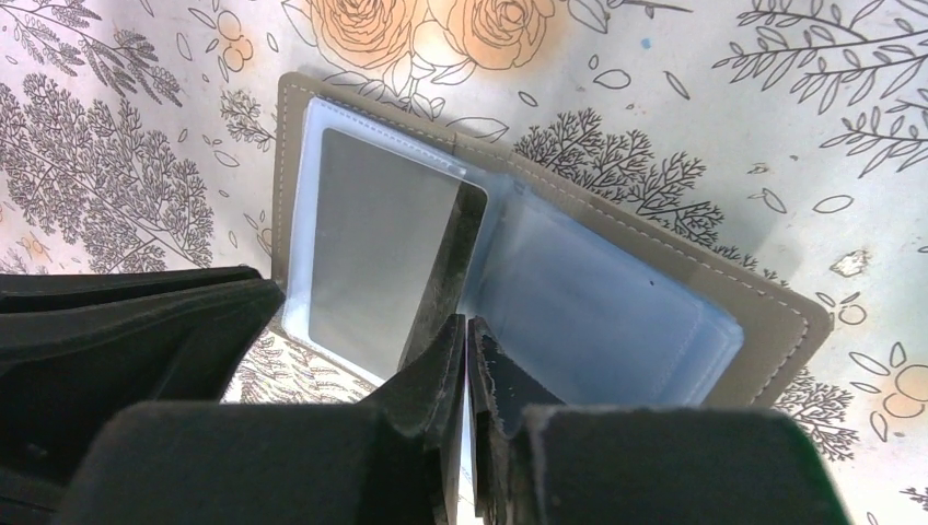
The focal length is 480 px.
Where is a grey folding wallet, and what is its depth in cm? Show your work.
Location: (430, 229)
Endpoints: (274, 203), (783, 390)
Size in pixels = sqrt((783 - 274)^2 + (390 - 203)^2) = 542 px
Actual size ≈ 17.4 cm
Depth = focal length * actual size / size in pixels = 480 * 17.4 / 542 = 15.4 cm
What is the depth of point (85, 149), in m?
0.199
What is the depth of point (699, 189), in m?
0.120
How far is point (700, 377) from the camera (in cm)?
12.7
